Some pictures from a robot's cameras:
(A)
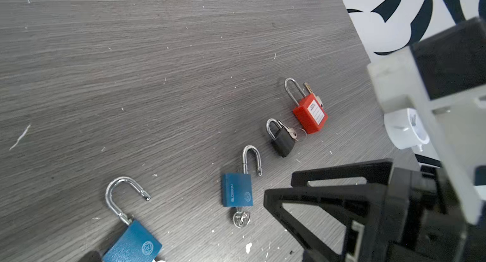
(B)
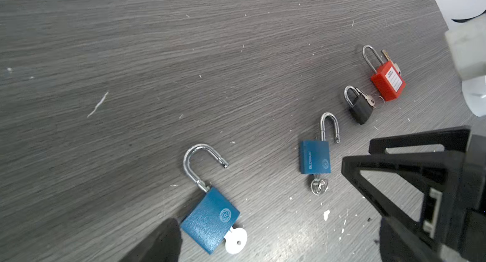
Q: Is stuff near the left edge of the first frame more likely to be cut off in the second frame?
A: no
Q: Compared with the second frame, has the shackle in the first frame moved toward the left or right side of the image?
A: left
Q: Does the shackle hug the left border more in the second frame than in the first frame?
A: no
